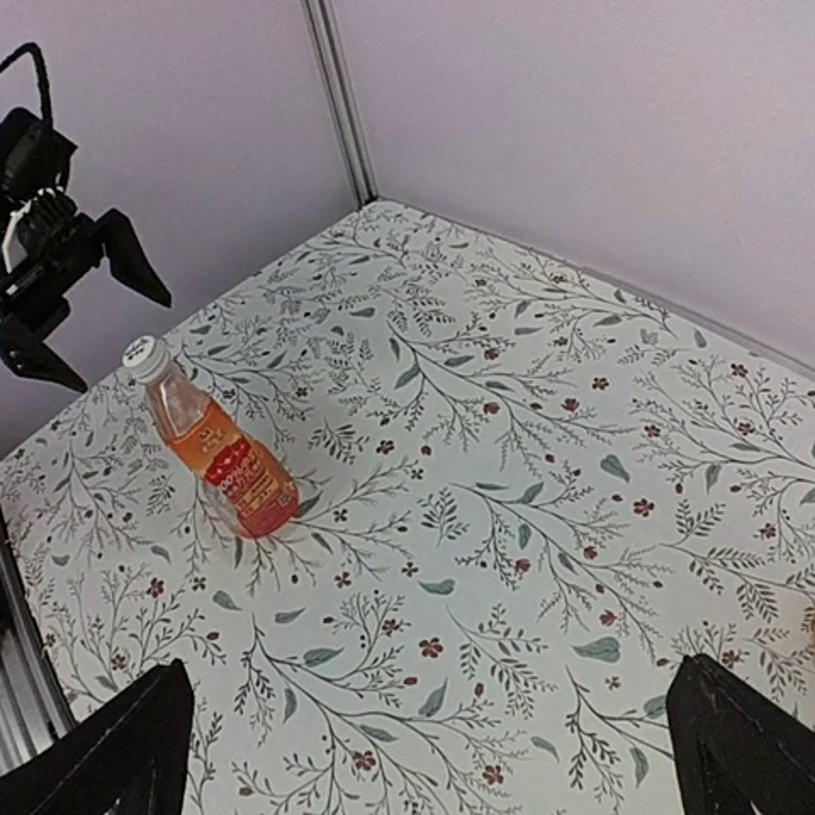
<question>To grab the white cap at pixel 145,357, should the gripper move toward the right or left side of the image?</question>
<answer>left</answer>
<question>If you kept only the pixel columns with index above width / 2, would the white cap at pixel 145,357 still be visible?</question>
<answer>no</answer>
